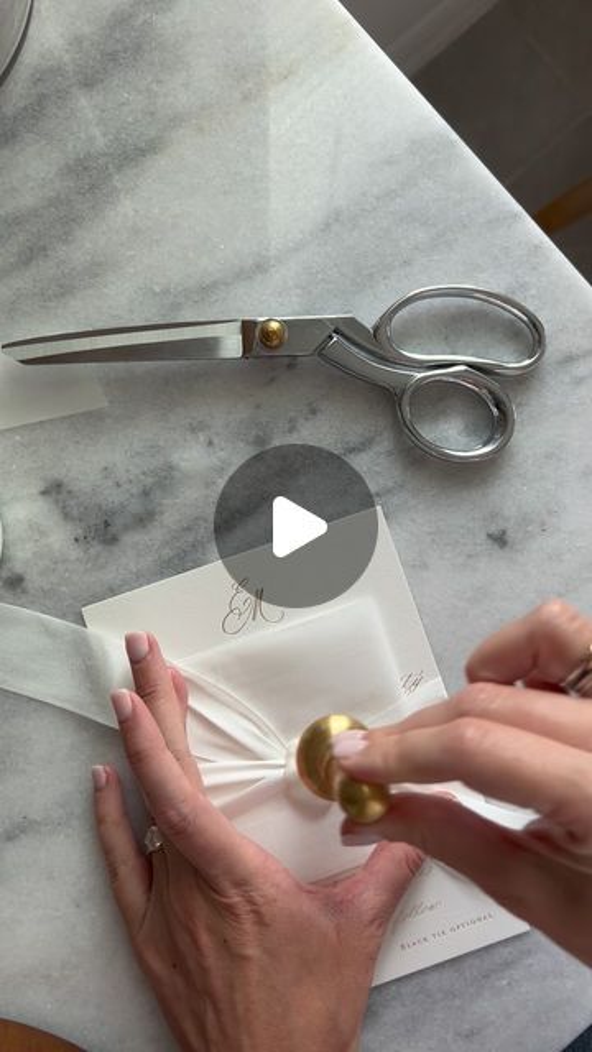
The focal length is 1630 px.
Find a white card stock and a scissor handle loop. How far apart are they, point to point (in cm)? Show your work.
White card stock: at (278, 704), depth ≈ 65.2 cm
Scissor handle loop: at (462, 359), depth ≈ 65.9 cm
Gap in the image plane ≈ 15.8 cm
Depth gap = 65.9 − 65.2 = 0.7 cm
Straight-line distance = √(gap in the image plane² + depth gap²) = √(15.8² + 0.7²) = 15.8 cm
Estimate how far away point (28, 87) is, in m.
0.66
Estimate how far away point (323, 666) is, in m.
0.66
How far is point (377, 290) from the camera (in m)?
0.67
